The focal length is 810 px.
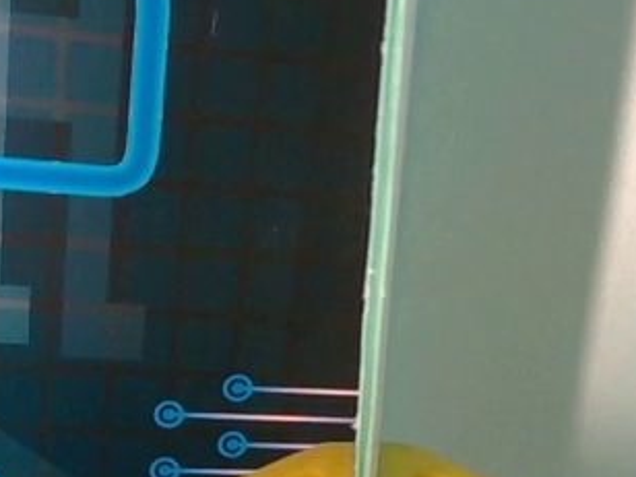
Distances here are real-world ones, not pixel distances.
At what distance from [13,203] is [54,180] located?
25 mm

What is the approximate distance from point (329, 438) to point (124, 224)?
18.2 centimetres

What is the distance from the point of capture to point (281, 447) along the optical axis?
1.643ft

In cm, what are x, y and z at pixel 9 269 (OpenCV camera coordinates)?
(-17.0, 1.7, 45.1)

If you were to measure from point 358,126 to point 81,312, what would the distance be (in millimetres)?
189

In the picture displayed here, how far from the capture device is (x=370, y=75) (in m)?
0.448

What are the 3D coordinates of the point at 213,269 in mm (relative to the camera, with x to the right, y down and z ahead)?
(-59, 17, 466)

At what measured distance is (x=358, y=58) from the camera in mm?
445

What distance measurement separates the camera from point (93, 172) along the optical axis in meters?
0.443

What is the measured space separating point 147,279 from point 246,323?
6.2 centimetres

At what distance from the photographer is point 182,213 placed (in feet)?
1.493

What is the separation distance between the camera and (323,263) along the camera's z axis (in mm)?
473

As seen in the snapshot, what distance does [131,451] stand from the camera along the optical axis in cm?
48.9

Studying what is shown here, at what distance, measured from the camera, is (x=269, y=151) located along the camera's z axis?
0.452 meters

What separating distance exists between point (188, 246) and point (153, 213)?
2.7cm

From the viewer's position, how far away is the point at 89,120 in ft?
1.429

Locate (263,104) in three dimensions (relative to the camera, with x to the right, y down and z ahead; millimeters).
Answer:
(-30, -75, 445)
